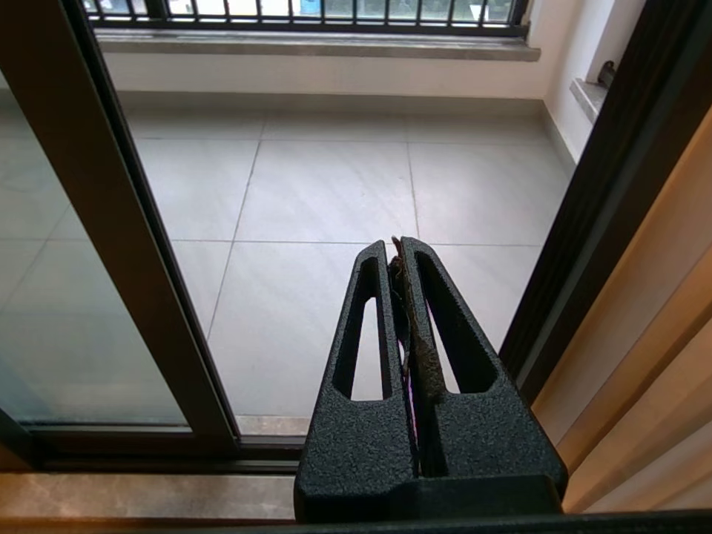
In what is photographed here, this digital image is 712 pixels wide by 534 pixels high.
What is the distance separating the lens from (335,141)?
1.886 m

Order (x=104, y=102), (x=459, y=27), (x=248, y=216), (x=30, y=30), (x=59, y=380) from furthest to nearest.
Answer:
1. (x=459, y=27)
2. (x=248, y=216)
3. (x=59, y=380)
4. (x=104, y=102)
5. (x=30, y=30)

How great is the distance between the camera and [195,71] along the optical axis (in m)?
1.926

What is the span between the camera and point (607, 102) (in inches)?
18.74

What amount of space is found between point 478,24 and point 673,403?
179.6 cm

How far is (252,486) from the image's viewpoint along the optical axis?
0.958 m

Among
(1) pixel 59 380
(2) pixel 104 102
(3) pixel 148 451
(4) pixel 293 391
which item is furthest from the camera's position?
(4) pixel 293 391

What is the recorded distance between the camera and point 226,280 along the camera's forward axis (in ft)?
4.581

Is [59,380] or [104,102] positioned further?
[59,380]

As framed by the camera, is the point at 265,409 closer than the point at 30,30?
No

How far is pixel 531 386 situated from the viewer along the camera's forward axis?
0.696 meters

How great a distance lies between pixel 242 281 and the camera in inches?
55.01

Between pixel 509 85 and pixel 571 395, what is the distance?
167.9 centimetres

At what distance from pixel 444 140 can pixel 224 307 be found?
1114 millimetres

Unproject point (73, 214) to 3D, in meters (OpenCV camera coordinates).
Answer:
(-0.340, -0.063, 0.568)

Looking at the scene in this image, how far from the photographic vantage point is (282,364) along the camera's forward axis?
1.207 m

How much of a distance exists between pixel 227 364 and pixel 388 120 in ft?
4.110

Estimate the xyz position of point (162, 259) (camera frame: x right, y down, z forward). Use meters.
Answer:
(-0.251, -0.009, 0.613)

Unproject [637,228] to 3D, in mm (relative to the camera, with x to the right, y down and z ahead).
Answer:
(278, -38, 469)

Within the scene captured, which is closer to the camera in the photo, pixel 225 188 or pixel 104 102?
pixel 104 102

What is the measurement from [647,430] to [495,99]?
1754 mm

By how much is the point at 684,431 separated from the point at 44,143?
2.388ft

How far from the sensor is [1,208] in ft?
1.856
